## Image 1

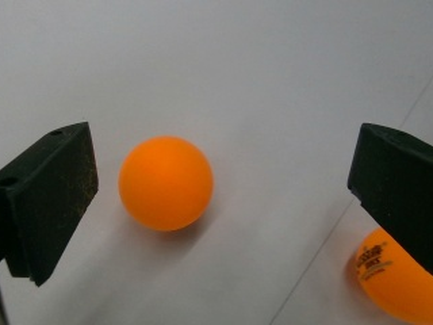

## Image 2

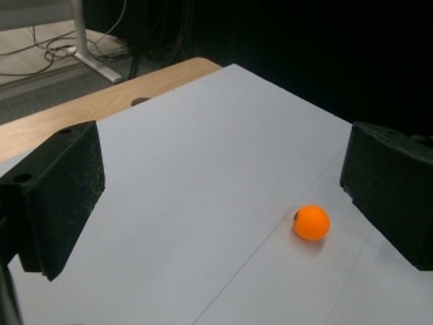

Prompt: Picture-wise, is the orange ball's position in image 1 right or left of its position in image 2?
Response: Left

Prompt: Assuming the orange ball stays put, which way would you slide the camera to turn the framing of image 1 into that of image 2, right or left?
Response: Left

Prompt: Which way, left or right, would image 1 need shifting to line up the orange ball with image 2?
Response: Right

